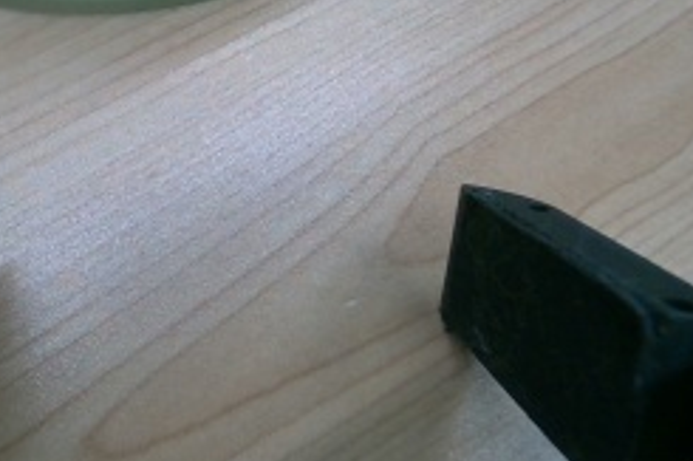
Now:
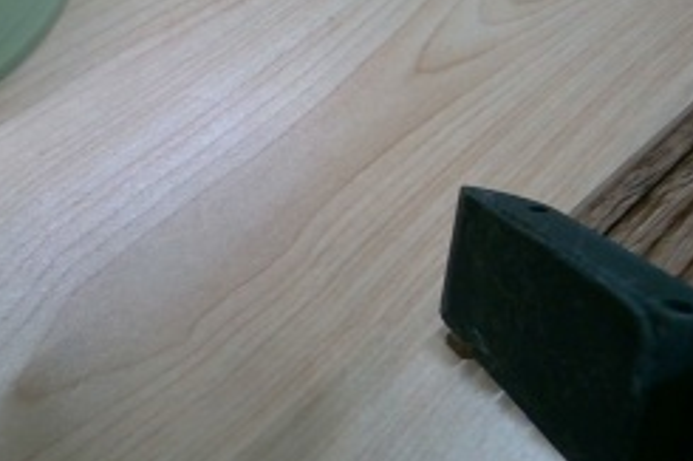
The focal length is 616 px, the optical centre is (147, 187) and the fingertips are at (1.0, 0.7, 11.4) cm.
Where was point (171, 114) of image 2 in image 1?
out of view
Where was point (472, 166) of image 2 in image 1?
out of view
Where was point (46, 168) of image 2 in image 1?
[382, 41]
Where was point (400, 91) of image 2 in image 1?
out of view
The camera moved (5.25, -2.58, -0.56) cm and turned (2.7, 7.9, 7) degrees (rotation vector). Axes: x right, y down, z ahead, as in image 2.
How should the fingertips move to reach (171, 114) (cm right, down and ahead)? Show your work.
In image 1: out of view, so can't triangulate
Estimated depth ≈ 15.1 cm
Right of the camera = (x - centre x) · depth / focal length = (171 - 147) · 15.1 / 616 = 0.6 cm
Down from the camera = (y - centre y) · depth / focal length = (114 - 187) · 15.1 / 616 = -1.8 cm
Offset = (right, down, depth) - fingertips = (0.6, -1.8, 15.1) - (1.0, 0.7, 11.4) = (-0.4, -2.5, 3.7) cm
If I closed now, would that point be between the fingertips? no
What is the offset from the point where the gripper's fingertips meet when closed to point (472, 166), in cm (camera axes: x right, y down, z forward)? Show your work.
In image 1: out of view, so can't triangulate
Estimated depth ≈ 14.8 cm
Right of the camera = (x - centre x) · depth / focal length = (472 - 147) · 14.8 / 616 = 7.8 cm
Down from the camera = (y - centre y) · depth / focal length = (166 - 187) · 14.8 / 616 = -0.5 cm
Offset = (right, down, depth) - fingertips = (7.8, -0.5, 14.8) - (1.0, 0.7, 11.4) = (6.8, -1.2, 3.4) cm
If I closed now, would that point be between the fingertips? no
